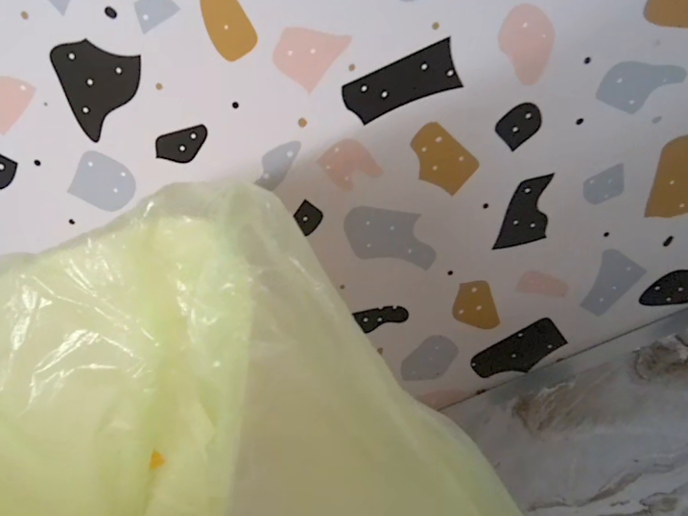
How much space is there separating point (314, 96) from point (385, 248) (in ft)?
0.312

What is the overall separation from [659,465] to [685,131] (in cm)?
15.9

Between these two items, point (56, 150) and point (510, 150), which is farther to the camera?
point (510, 150)

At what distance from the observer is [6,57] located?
0.270 metres

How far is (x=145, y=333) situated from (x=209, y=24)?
14.0 centimetres

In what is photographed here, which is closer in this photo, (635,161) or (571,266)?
(635,161)

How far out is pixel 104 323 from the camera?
199 mm

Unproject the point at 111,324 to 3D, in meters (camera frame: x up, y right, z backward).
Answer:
(-0.020, -0.075, -0.199)

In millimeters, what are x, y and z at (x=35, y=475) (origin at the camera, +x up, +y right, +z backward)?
(-80, -122, -237)

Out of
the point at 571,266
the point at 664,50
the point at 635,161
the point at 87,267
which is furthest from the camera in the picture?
the point at 571,266

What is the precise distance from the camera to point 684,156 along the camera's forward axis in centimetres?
36.1

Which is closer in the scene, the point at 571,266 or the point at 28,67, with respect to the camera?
the point at 28,67

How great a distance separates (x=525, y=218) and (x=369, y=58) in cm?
12.7

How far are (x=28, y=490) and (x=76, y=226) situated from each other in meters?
0.132

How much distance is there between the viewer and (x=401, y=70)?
30.6 centimetres

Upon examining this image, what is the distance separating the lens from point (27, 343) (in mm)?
205

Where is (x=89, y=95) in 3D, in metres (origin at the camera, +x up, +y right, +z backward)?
(0.068, -0.117, -0.286)

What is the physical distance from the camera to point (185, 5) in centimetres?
27.1

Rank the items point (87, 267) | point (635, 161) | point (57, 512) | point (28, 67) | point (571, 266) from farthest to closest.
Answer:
point (571, 266)
point (635, 161)
point (28, 67)
point (57, 512)
point (87, 267)

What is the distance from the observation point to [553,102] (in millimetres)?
329

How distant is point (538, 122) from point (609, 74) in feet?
0.117

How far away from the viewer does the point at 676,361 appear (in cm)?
38.4

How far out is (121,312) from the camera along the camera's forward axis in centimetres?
19.6
